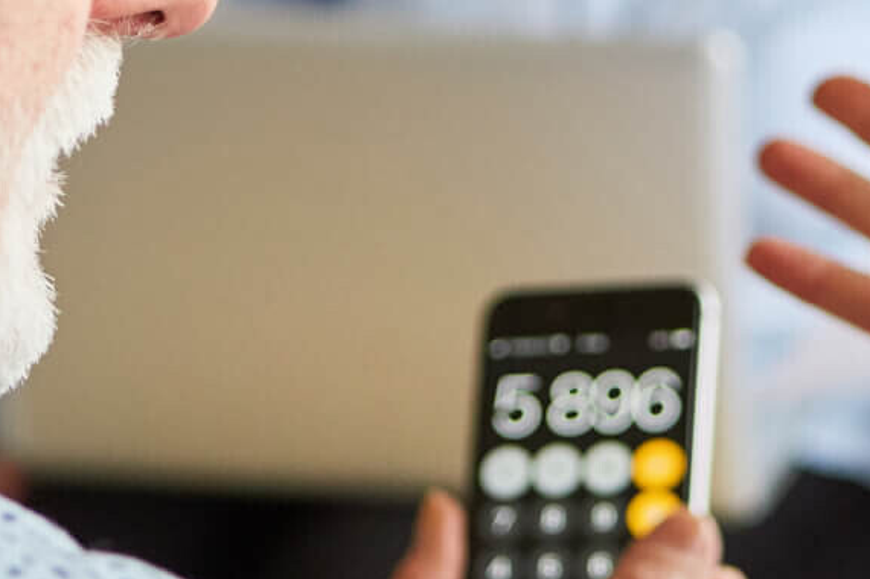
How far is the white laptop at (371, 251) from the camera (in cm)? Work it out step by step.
Edges: (47, 237), (732, 279)
Actual size: about 36.0 cm
Size in the image = sqrt((732 - 47)^2 + (279 - 237)^2) = 686 px
Focal length: about 2540 px
Distance = focal length * actual size / size in the image = 2540 * 36.0 / 686 = 133.3 cm
